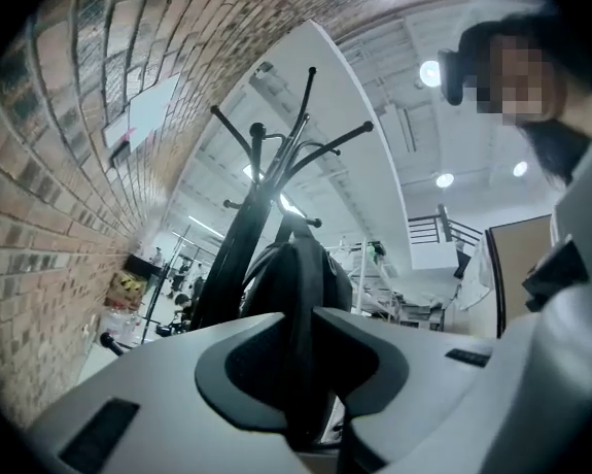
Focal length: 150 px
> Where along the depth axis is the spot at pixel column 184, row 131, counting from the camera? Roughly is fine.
87 centimetres
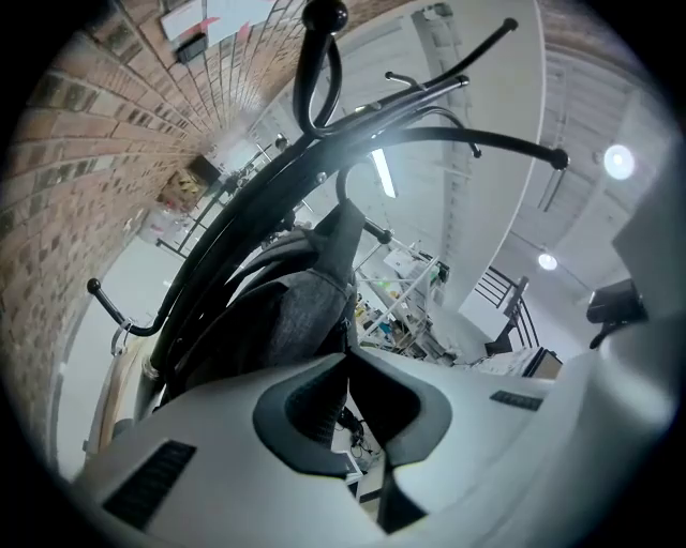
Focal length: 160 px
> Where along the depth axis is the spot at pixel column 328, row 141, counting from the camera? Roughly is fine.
13 centimetres
